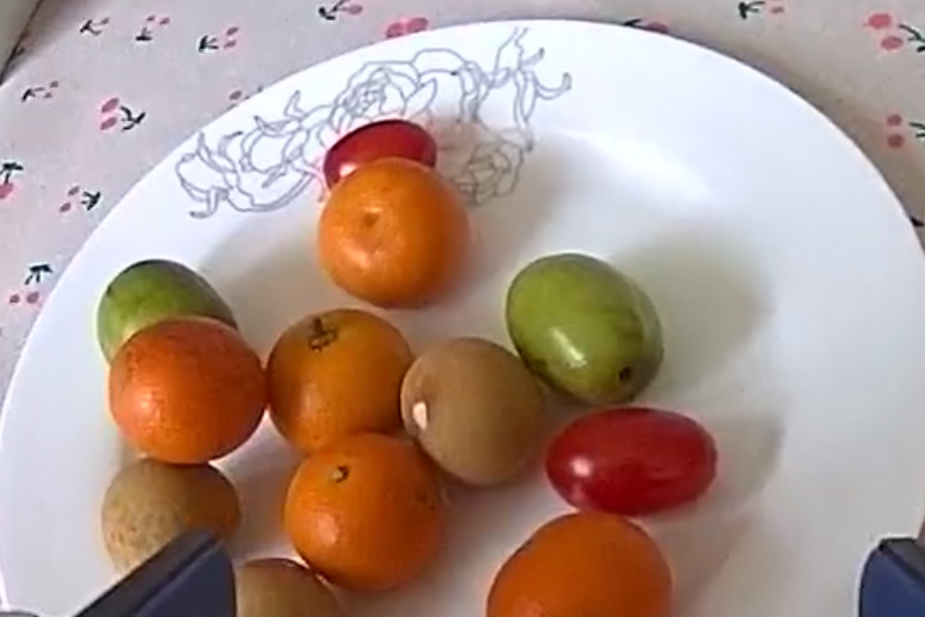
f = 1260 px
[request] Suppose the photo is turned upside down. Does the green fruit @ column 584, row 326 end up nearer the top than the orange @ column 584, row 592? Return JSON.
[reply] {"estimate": "no"}
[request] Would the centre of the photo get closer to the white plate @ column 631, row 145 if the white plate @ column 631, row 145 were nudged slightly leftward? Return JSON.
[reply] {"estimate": "yes"}
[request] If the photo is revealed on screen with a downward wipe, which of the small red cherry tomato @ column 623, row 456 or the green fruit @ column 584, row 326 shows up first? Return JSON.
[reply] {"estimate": "the green fruit"}
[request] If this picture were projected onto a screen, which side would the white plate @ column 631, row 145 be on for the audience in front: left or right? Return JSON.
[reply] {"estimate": "right"}
